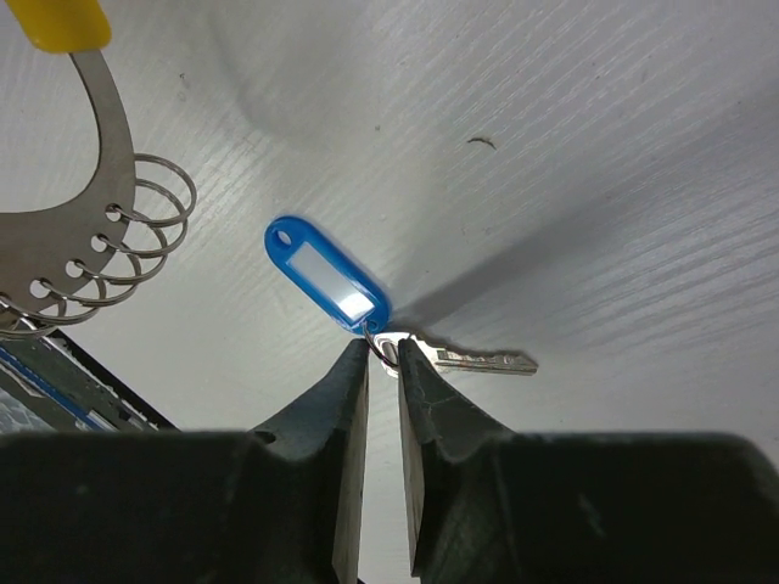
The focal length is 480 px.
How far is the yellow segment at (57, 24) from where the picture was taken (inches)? 3.7 inches
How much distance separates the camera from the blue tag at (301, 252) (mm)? 152 millimetres
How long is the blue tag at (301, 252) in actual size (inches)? 1.9 inches
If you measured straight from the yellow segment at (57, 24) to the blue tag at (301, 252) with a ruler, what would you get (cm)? 8.0 centimetres
